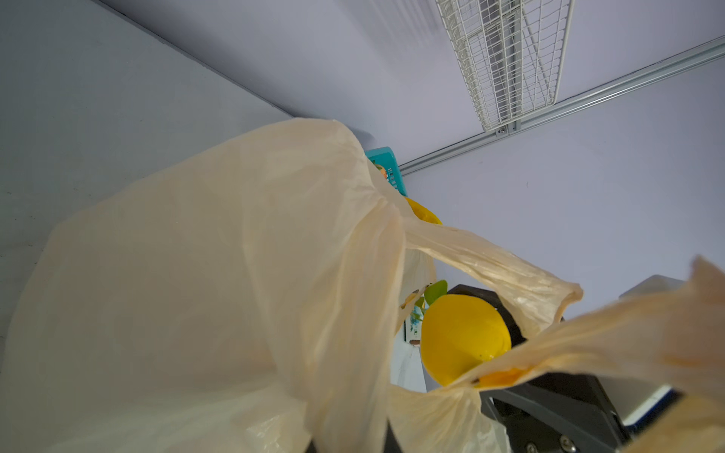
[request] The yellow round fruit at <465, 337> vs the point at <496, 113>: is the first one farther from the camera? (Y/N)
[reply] N
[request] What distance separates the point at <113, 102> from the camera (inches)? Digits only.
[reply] 10.5
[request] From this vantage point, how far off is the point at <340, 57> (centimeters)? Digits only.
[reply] 42.2
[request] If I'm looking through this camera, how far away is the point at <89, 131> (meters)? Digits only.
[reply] 0.244
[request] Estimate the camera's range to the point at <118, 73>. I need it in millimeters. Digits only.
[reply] 275
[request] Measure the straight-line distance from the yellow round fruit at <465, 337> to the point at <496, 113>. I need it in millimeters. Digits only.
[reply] 659
